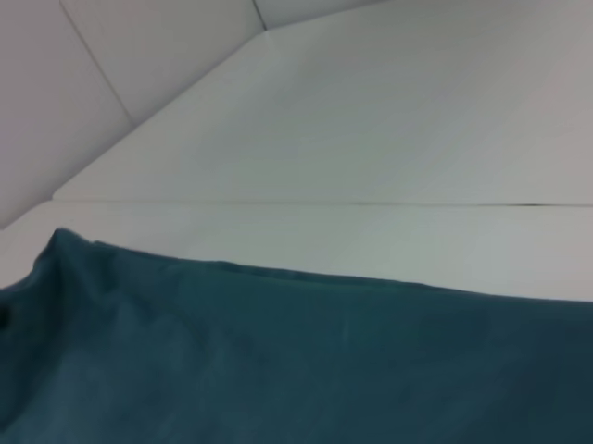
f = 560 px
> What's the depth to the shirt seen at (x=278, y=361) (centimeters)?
The depth is 36 cm.
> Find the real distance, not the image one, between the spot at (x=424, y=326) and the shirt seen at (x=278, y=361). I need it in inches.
My estimate is 4 in.
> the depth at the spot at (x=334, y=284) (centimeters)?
It's 40 cm away.
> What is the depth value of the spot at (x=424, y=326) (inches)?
I'd estimate 13 in.
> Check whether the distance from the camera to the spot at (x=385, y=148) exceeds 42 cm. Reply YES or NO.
YES
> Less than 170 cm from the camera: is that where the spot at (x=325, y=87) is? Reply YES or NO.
YES
